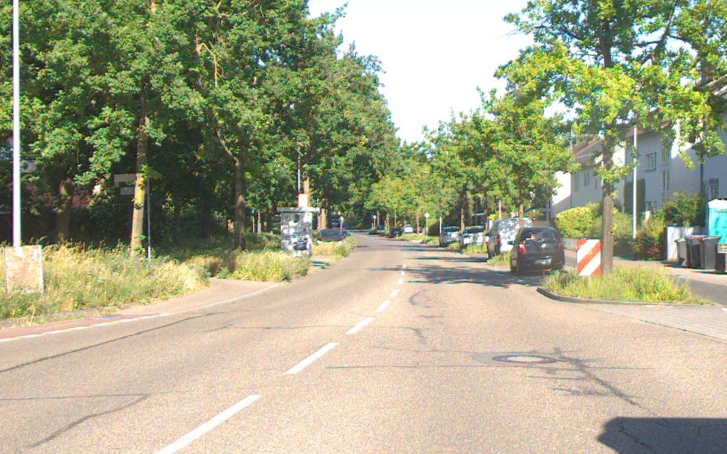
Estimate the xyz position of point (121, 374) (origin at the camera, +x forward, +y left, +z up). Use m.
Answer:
(12.29, 2.58, -1.52)

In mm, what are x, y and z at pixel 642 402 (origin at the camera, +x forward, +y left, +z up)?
(9922, -2493, -1499)

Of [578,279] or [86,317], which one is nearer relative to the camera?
[86,317]

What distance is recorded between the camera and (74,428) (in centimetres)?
899

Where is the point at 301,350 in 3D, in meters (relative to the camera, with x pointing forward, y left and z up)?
(14.15, 0.77, -1.47)

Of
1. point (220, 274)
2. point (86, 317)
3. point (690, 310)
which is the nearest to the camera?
point (690, 310)

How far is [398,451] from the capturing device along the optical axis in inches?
304

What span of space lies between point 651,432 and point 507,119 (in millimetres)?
39461

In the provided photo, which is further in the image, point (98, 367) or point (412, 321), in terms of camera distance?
point (412, 321)

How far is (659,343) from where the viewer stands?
1493 cm

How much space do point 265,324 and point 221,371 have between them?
237 inches

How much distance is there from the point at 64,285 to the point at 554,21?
12.1 metres

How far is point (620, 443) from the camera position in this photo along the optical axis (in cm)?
809

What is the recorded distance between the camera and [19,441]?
856 centimetres

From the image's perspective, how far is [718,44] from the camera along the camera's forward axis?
79.5 ft

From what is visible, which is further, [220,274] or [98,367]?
[220,274]

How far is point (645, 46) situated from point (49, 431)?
18.9m

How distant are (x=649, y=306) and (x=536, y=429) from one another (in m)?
13.0

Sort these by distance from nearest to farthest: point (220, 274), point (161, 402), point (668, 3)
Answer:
point (161, 402) → point (668, 3) → point (220, 274)

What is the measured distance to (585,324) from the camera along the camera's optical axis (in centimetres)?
1792

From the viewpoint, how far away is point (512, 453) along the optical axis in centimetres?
769

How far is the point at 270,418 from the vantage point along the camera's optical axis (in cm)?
908

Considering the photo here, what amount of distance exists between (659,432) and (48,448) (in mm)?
4499
